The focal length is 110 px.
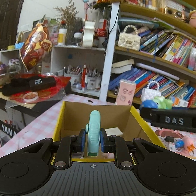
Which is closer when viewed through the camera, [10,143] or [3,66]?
[10,143]

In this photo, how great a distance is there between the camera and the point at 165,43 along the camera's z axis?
542 millimetres

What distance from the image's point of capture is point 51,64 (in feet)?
2.424

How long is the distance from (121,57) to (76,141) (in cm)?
66.9

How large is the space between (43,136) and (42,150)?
307 mm

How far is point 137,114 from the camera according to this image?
13.22 inches

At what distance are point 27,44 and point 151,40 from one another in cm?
79.2

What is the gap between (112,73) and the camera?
0.697 m

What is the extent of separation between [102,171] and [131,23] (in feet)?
2.260

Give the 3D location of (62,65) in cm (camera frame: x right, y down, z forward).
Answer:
(-28.5, -26.3, 85.9)

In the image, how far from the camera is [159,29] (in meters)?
0.515

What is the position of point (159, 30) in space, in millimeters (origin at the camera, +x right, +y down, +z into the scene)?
(375, -416, 519)

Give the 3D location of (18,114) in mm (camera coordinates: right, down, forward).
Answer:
(-838, 167, 971)

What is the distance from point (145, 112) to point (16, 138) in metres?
0.379

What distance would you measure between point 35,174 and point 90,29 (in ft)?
2.000

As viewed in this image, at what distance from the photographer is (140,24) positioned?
517 mm

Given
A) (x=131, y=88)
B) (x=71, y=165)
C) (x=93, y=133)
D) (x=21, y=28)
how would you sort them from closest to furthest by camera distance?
(x=71, y=165), (x=93, y=133), (x=131, y=88), (x=21, y=28)

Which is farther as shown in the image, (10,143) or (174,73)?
(174,73)

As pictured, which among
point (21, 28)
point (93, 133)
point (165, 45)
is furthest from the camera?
point (21, 28)

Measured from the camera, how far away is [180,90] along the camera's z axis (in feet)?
2.021

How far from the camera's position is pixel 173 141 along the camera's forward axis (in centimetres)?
36.2

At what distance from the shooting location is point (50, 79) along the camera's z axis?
61.4cm

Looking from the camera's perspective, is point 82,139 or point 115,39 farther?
point 115,39
